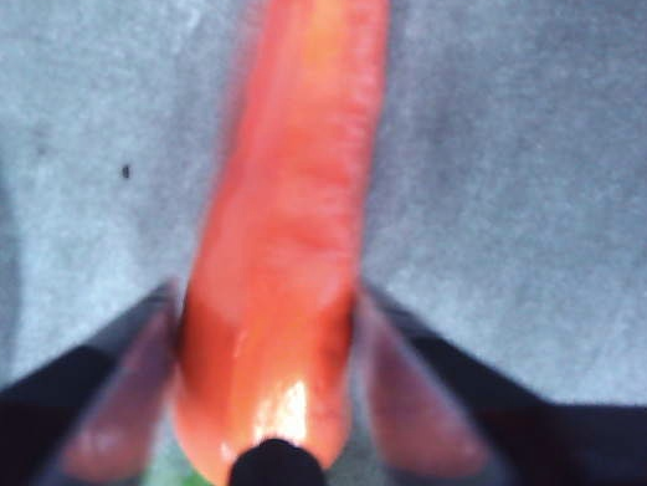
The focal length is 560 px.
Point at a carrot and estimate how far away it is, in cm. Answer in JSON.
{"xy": [294, 201], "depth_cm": 11.6}
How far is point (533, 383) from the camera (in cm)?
9.7
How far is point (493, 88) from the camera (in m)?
0.139
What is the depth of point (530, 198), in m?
0.140
